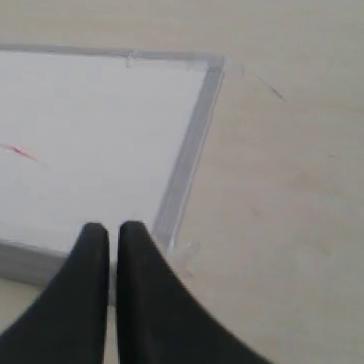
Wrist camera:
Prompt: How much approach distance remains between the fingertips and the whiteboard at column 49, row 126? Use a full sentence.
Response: The remaining forward travel before the fingers are even with the whiteboard at column 49, row 126 is 34.3 centimeters.

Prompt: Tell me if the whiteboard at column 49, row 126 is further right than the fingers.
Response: No.

